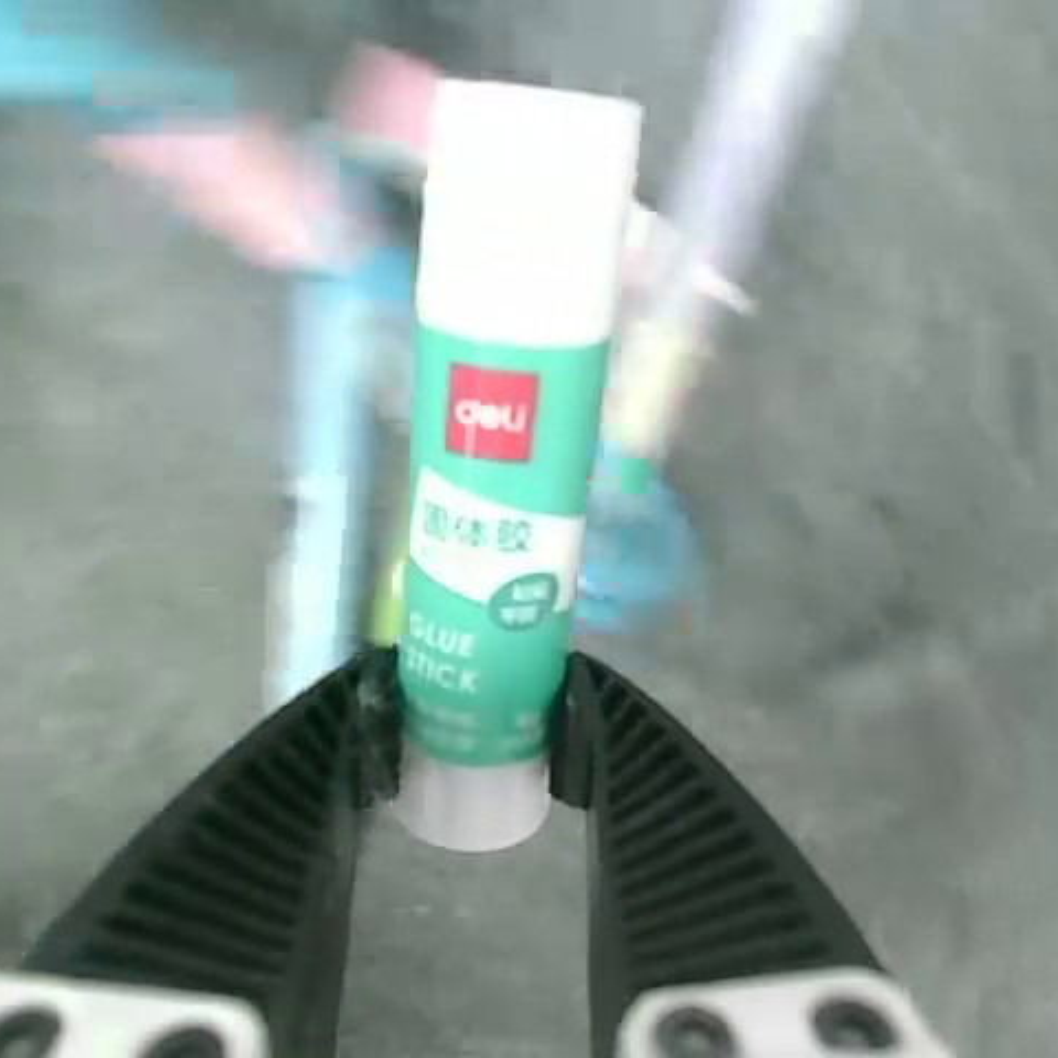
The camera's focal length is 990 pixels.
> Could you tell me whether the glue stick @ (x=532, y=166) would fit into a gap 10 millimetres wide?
no
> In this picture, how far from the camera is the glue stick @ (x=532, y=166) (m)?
0.098 metres or so.
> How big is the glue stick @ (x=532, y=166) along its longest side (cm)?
Around 9.3 centimetres long.
